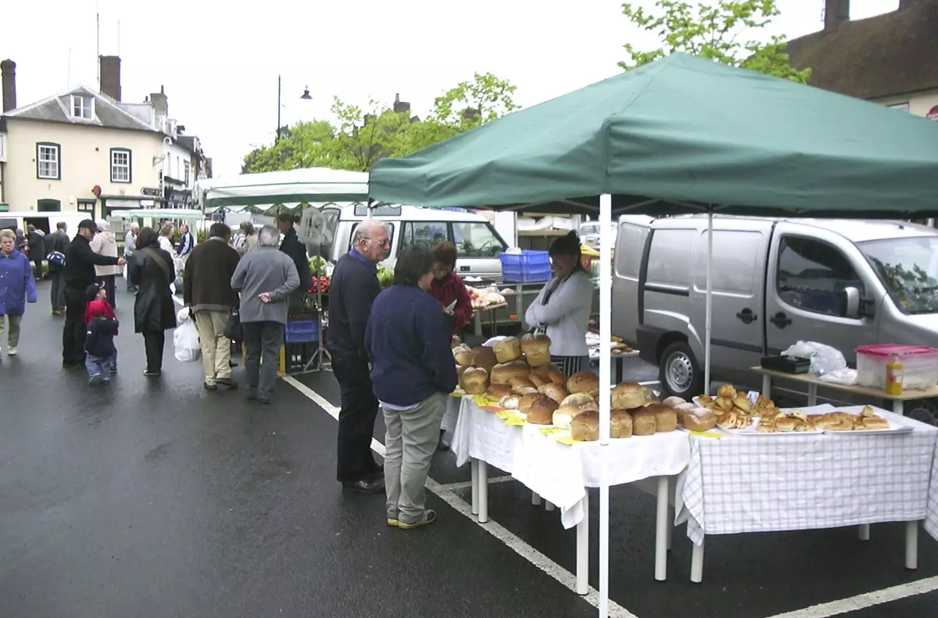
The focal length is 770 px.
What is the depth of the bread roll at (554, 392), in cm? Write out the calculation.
Endpoints: (540, 385), (563, 399)
Physical span ≈ 16.1 cm
Apparent span = √((563 - 540)² + (399 - 385)²) = 27 px
Distance = focal length · physical span / apparent span = 770 · 16.1 / 27 = 459.1 cm
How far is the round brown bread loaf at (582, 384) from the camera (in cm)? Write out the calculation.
Endpoints: (566, 383), (599, 383)
Physical span ≈ 19.5 cm
Apparent span = 599 - 566 = 33 px
Distance = focal length · physical span / apparent span = 770 · 19.5 / 33 = 455.0 cm
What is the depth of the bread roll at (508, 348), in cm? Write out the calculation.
Endpoints: (492, 351), (520, 343)
Physical span ≈ 19.7 cm
Apparent span = √((520 - 492)² + (351 - 343)²) = 29 px
Distance = focal length · physical span / apparent span = 770 · 19.7 / 29 = 523.1 cm
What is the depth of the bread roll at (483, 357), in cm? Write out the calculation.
Endpoints: (489, 346), (489, 372)
Physical span ≈ 18.2 cm
Apparent span = 372 - 346 = 26 px
Distance = focal length · physical span / apparent span = 770 · 18.2 / 26 = 539.0 cm
